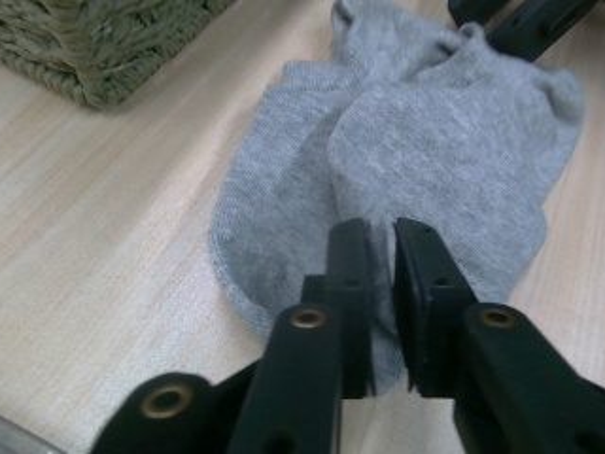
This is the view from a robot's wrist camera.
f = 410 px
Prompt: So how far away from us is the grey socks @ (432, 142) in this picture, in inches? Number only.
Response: 4.6

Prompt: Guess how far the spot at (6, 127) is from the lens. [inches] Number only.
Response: 5.1

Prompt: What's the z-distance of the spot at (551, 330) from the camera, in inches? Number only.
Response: 4.9

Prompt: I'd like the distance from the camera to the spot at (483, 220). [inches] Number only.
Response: 4.4

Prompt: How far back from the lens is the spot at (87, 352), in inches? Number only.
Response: 4.1

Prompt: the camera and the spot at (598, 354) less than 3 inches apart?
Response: no

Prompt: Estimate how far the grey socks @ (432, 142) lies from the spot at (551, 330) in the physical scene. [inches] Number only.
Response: 2.8

